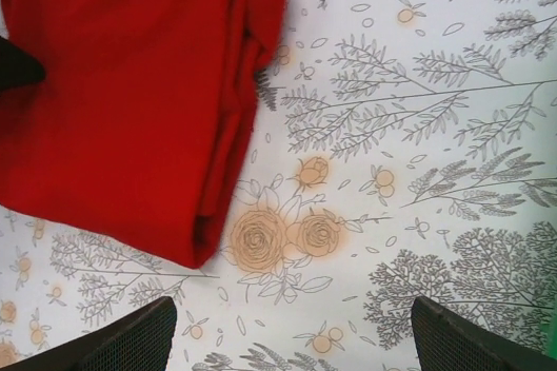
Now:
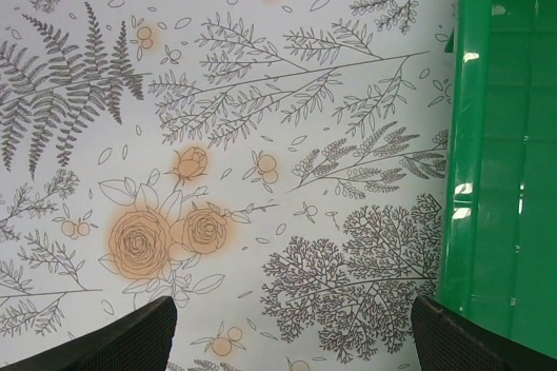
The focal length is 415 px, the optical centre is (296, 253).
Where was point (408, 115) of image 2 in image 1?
[534, 142]
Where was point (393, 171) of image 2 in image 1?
[511, 196]
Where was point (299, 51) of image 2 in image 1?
[428, 73]
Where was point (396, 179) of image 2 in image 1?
[514, 205]
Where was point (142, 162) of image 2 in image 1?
[268, 167]
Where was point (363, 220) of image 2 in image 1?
[475, 242]
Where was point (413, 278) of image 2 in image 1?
[520, 304]
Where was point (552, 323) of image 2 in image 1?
out of view
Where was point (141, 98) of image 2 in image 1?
[274, 109]
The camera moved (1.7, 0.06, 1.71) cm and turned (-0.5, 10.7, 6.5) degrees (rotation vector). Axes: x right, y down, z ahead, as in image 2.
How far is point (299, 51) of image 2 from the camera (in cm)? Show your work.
Same point in image 1: (428, 73)
Lens distortion: small
Without the rotation = (428, 73) rotated by (0.5, -10.7, -6.5) degrees = (327, 66)
Disparity in x = 327 − 299 = 28 px
Pixels from centre = 327 − 296 = 31 px
Depth = (focal length × move right − pixels from centre × move ahead) / disparity = (415 × 1.7 − 31 × 1.71) / 28 = (705.5 − 53.01) / 28 = 652.49 / 28 = 23.3 cm
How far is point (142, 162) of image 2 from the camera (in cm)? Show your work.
Same point in image 1: (268, 167)
Lens distortion: small
Without the rotation = (268, 167) rotated by (0.5, -10.7, -6.5) degrees = (178, 169)
Disparity in x = 178 − 142 = 36 px
Pixels from centre = 178 − 296 = -118 px
Depth = (focal length × move right − pixels from centre × move ahead) / disparity = (415 × 1.7 − (-118) × 1.71) / 36 = (705.5 − (-201.78)) / 36 = 907.28 / 36 = 25.2 cm
